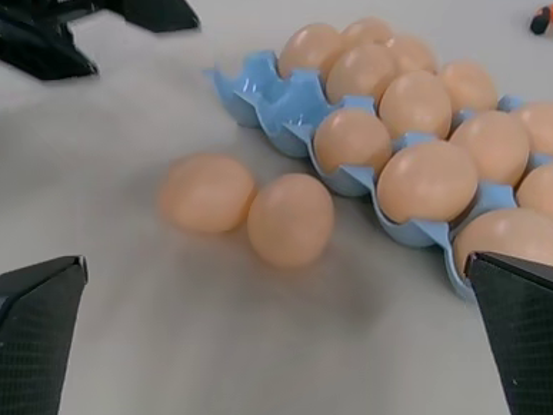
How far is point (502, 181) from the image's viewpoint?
28.4cm

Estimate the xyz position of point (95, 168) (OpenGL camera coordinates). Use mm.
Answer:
(-105, 23, -320)

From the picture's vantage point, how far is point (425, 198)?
260 mm

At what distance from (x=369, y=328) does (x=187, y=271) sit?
88 mm

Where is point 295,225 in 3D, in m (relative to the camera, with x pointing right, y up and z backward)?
(0.008, -0.008, -0.256)

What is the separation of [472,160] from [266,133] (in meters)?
0.118

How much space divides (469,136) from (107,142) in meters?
0.208

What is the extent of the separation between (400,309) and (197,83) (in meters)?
0.234

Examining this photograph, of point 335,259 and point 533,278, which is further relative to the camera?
point 335,259

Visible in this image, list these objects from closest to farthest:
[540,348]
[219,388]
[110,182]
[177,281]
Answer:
1. [540,348]
2. [219,388]
3. [177,281]
4. [110,182]

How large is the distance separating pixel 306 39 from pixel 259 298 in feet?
0.637

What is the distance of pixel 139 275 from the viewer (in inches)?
10.21

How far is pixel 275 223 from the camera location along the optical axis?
0.841 feet

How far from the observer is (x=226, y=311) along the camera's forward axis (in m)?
0.247

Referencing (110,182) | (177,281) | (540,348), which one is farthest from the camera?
(110,182)

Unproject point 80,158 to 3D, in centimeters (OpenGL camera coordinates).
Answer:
(-11.5, 2.9, -32.6)

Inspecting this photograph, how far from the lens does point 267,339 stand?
23.6cm

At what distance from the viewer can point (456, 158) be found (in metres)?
0.270

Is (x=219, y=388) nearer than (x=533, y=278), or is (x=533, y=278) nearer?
(x=533, y=278)

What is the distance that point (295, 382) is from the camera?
0.721 feet

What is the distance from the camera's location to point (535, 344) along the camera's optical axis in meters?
0.082

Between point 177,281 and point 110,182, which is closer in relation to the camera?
point 177,281

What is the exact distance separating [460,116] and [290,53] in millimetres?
117
